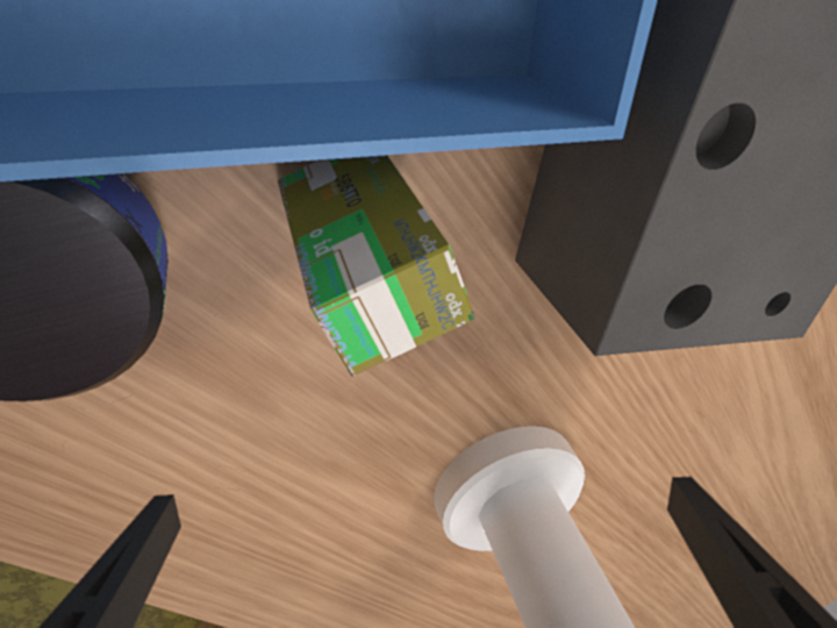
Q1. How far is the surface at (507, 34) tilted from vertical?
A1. 90°

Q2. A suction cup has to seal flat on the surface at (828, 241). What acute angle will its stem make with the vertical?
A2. 0°

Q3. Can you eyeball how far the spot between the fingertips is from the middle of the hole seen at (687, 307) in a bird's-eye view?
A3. 5 inches

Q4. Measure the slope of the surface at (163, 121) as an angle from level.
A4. 90°

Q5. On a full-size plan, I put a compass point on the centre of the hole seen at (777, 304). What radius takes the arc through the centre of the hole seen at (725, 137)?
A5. 3 inches

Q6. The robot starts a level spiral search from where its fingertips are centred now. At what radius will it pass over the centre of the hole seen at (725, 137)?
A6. 5 inches

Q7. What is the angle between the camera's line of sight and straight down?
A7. 40°

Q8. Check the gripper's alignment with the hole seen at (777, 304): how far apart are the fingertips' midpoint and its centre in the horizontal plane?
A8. 7 inches

